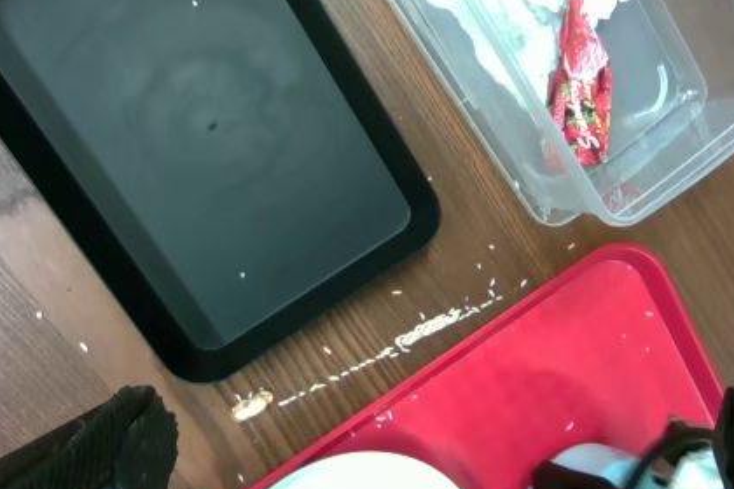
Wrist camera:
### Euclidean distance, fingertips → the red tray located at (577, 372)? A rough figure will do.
About 14 inches from the red tray located at (577, 372).

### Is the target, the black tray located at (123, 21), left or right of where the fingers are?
It's left for the black tray located at (123, 21).

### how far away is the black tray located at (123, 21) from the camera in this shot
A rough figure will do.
Close to 14 inches.

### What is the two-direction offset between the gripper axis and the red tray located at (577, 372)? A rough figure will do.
To line the gripper up with the red tray located at (577, 372) in its own frame, it should move 4 inches to the right and 9 inches down.

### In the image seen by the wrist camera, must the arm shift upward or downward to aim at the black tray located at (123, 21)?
Should be up.

